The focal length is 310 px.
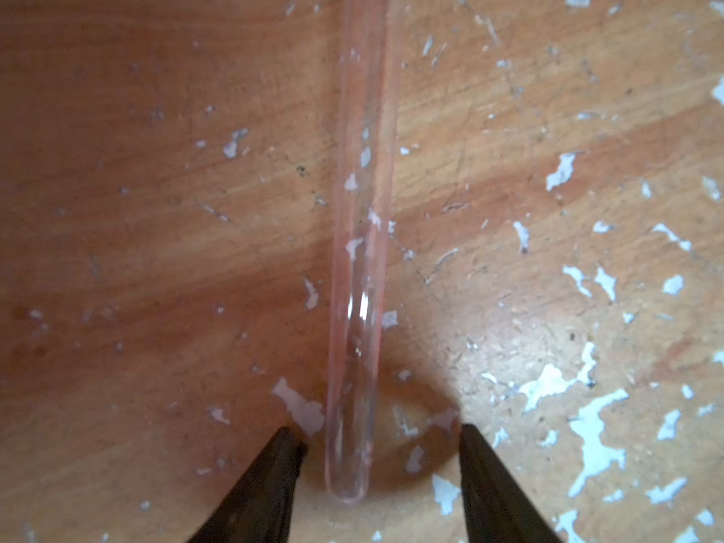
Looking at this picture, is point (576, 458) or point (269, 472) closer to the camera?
point (269, 472)

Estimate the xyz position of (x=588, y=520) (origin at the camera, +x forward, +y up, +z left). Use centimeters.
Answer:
(10.3, -7.8, -7.6)

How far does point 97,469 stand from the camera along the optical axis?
3.88 inches

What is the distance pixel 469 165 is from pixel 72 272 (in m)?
0.114

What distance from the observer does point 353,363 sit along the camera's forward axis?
0.309 feet

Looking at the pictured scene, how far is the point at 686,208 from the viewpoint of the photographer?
8.9 cm

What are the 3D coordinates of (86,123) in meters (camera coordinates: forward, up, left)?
(0.084, 0.037, 0.072)

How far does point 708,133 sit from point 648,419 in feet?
0.277

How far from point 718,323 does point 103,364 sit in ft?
0.616

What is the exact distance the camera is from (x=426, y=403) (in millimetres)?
97

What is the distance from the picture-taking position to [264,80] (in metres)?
0.083

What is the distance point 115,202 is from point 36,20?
4.5 cm

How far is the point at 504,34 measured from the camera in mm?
82

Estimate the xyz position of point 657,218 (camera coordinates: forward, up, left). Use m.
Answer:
(0.089, 0.015, -0.089)

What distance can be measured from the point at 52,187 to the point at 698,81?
0.182m

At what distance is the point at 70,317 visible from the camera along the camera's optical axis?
0.301 ft

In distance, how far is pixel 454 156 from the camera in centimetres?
8.6

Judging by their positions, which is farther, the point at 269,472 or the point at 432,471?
the point at 432,471

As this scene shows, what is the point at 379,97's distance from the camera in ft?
0.275

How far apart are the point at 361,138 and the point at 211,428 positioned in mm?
91
